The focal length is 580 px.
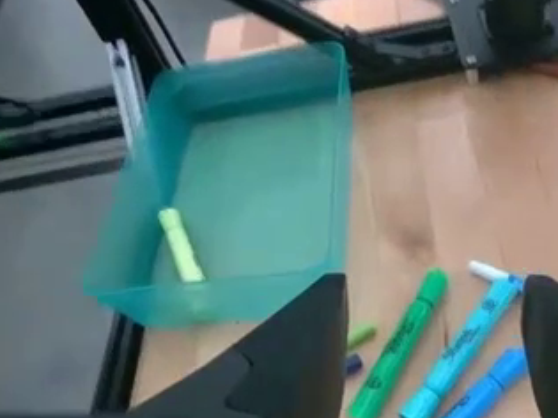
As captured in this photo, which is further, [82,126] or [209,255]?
[82,126]

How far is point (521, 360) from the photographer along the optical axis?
0.345m

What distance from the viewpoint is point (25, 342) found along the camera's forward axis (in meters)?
1.684

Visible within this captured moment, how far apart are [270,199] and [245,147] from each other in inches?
3.11

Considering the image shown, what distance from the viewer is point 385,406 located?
0.370m

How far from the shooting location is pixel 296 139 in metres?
0.566

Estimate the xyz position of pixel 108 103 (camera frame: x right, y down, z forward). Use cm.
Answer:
(-18.4, -11.7, 68.8)

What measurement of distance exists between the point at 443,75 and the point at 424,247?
0.208 metres

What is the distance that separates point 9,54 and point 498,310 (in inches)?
114.97

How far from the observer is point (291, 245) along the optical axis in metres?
0.483

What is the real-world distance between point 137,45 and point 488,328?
41.3 centimetres

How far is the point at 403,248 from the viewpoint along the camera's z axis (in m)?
0.445

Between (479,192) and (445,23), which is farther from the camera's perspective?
(445,23)

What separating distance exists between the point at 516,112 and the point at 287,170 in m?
0.216

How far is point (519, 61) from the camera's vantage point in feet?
1.679

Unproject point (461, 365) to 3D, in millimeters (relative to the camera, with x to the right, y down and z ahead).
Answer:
(117, 101, 356)

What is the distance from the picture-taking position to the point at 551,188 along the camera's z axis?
1.417 ft

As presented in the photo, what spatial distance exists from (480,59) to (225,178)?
0.871 ft

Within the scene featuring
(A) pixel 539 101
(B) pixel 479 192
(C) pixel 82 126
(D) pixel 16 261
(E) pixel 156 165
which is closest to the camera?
(B) pixel 479 192

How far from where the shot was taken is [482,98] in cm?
52.1

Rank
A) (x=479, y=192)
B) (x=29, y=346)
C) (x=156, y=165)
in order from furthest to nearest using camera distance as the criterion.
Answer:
(x=29, y=346) → (x=156, y=165) → (x=479, y=192)

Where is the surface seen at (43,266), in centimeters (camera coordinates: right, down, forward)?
(-68.4, 17.2, 186.2)

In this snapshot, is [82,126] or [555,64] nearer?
[555,64]
